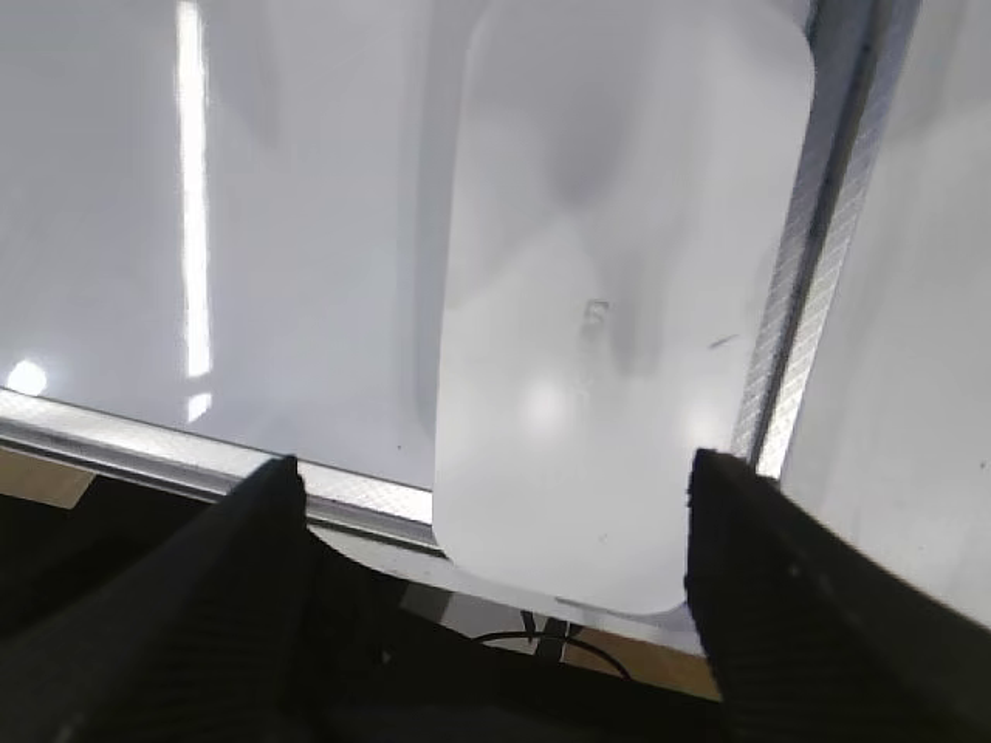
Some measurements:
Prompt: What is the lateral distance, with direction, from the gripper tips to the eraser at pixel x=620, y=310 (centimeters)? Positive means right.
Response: 2.5

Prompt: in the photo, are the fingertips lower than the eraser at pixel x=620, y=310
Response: yes

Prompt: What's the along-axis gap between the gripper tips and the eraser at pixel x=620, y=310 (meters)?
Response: 0.035

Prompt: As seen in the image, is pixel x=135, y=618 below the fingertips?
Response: yes

